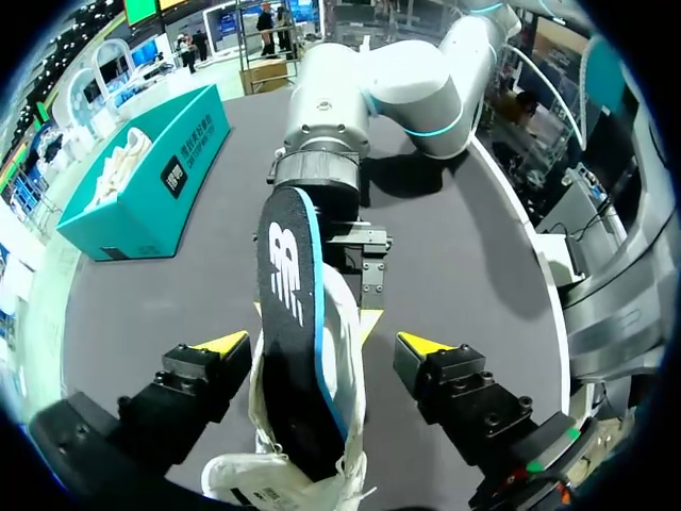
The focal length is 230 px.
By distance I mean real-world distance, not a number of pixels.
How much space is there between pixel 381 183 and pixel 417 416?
1.103 feet

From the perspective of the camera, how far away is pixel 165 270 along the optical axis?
27.8 cm

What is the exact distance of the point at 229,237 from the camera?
0.995ft

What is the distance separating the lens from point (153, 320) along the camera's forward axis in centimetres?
24.0

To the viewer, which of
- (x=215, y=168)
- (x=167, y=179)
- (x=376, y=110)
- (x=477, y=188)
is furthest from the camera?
(x=215, y=168)

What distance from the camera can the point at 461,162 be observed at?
39.1 cm

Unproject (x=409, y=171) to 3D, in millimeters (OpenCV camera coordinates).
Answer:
(135, -147, 366)

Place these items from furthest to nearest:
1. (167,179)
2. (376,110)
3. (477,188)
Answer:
(477,188)
(167,179)
(376,110)

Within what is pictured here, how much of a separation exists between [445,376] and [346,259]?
21.1 centimetres

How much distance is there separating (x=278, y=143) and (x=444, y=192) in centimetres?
33.5

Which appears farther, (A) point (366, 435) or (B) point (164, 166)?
(B) point (164, 166)

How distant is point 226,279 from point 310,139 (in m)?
0.20

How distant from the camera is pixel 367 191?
34.0 cm

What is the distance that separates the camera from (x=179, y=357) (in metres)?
0.06

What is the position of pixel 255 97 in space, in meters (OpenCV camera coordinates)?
(-0.250, -0.512, 0.570)

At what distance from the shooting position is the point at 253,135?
1.430ft

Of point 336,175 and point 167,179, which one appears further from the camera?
point 167,179

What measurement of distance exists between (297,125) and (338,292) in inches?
6.62

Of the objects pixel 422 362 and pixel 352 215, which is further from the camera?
pixel 352 215

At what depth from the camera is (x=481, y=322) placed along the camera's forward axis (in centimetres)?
23.6

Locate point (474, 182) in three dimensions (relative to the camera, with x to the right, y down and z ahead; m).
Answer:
(0.275, -0.141, 0.361)

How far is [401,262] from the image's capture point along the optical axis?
280 mm

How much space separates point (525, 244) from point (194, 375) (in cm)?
46.0
